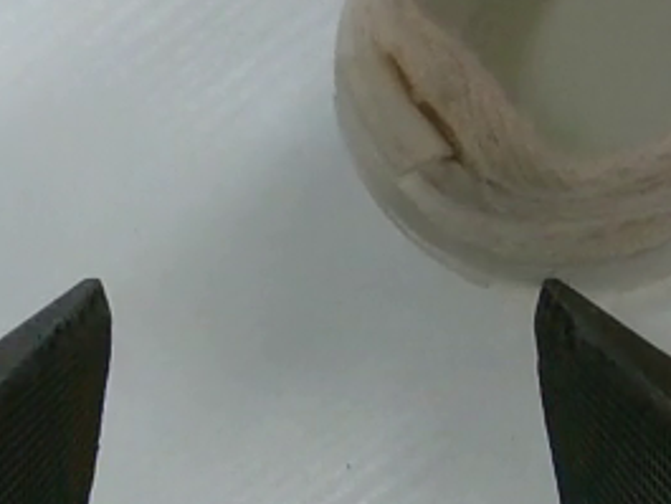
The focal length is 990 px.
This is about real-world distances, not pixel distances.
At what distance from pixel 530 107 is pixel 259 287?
0.07 meters

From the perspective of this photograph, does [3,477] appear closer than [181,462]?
Yes

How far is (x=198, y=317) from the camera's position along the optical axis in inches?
8.38

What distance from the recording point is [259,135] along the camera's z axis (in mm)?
208

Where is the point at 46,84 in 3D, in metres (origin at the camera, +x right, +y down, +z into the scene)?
(-0.066, -0.038, 0.224)

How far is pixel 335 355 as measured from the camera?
204 millimetres

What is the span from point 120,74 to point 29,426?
124 millimetres

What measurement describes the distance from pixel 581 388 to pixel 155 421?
0.12m

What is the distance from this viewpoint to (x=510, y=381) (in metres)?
0.19

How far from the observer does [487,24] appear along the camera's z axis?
0.19m

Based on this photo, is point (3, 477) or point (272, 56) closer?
point (3, 477)

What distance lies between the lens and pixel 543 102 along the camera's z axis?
0.623 feet

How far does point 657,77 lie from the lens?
0.604 feet

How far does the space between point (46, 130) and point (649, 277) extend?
13.4cm

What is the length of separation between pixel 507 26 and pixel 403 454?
0.09 meters

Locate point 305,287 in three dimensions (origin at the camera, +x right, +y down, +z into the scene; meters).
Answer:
(-0.006, 0.007, 0.206)

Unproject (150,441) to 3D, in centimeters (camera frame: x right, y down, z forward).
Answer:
(-4.0, 4.0, 21.7)

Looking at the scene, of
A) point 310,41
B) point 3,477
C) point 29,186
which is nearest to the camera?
point 3,477

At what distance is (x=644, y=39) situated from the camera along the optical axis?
18.5 centimetres

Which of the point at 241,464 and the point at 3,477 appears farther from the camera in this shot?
the point at 241,464

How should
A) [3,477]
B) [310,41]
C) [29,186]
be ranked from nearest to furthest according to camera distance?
[3,477]
[310,41]
[29,186]

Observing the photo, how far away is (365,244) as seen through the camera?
0.20 metres
